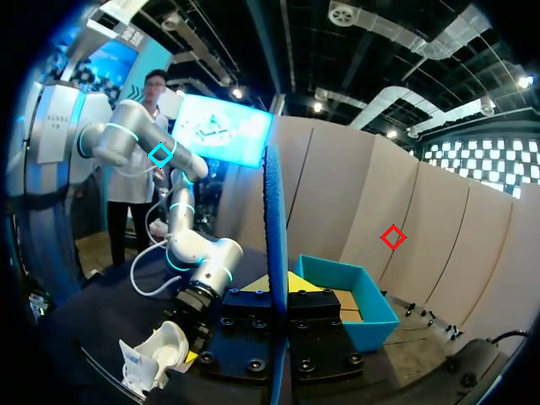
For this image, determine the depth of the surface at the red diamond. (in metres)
about 1.84 meters
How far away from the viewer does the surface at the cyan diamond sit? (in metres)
about 0.48 meters
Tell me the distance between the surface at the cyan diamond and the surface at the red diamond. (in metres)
about 2.29 meters
